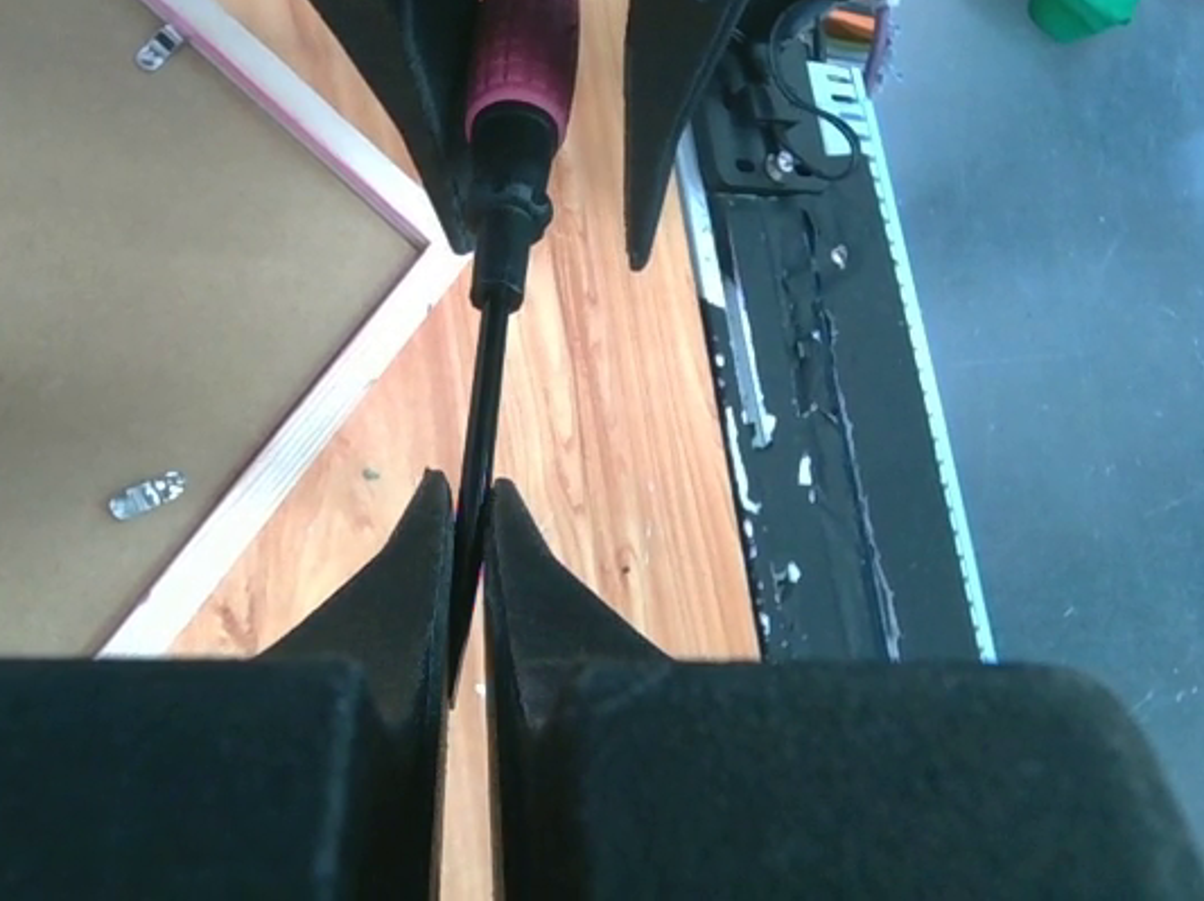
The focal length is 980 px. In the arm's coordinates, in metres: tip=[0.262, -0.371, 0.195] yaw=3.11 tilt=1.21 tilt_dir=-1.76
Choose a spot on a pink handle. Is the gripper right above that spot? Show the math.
Pink handle: at (520, 41)
Spot straight below the gripper: (252, 580)
Offset right in the image ~ 0.007 m
Offset up in the image ~ 0.082 m
Image right, in the arm's axes = (cos(yaw), sin(yaw)) = (cos(3.11), sin(3.11)) = (-1.000, 0.032)
Image up, in the arm's axes = (-sin(yaw), cos(yaw)) = (-0.032, -1.000)
Move = offset right * image right + offset up * image up = 0.007 * (-1.000, 0.032) + 0.082 * (-0.032, -1.000) = (-0.010, -0.082) m
Target = tip + move = (0.262, -0.371) + (-0.010, -0.082) = (0.252, -0.453) m
Length of the move = sqrt((-0.010)**2 + (-0.082)**2) = 0.083 m
Lined up (within 0.02 m)? 0.083 >= 0.02, so no
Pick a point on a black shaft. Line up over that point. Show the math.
Black shaft: at (495, 312)
Spot straight below the gripper: (252, 580)
Offset right in the image ~ 0.001 m
Offset up in the image ~ 0.028 m
Image right, in the arm's axes = (cos(yaw), sin(yaw)) = (cos(3.11), sin(3.11)) = (-1.000, 0.032)
Image up, in the arm's axes = (-sin(yaw), cos(yaw)) = (-0.032, -1.000)
Move = offset right * image right + offset up * image up = 0.001 * (-1.000, 0.032) + 0.028 * (-0.032, -1.000) = (-0.002, -0.028) m
Target = tip + move = (0.262, -0.371) + (-0.002, -0.028) = (0.260, -0.399) m
Length of the move = sqrt((-0.002)**2 + (-0.028)**2) = 0.028 m
Lined up to begin with (within 0.02 m)? 0.028 >= 0.02, so no
